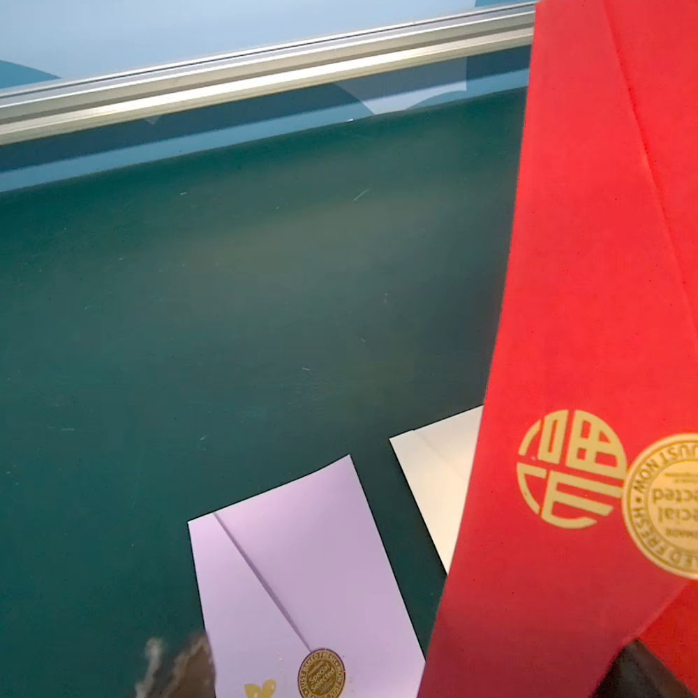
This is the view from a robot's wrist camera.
Operator: What translation, sideways and vertical only, points the jaws at the gold printed sign? Give it in centimeters. No need to be exact. Reply in plain English.
Robot: 4cm right and 2cm up to line up with the gold printed sign.
Operator: Q: lateral offset of the purple envelope from the end effector's fingertips. Give it in centimeters. No need to be exact. Reply in plain English.
Robot: 6cm left, approximately.
Operator: How far to go forward till I'm level with the gold printed sign? Give it in centimeters. No need to be exact. Reply in plain English.
Robot: Looks like 2cm.
Operator: If the hand keeps moving straight where it points, how far until the fingertips are level with the purple envelope? Give it in centimeters. No need to be exact. Reply in plain English.
Robot: Still 13cm.
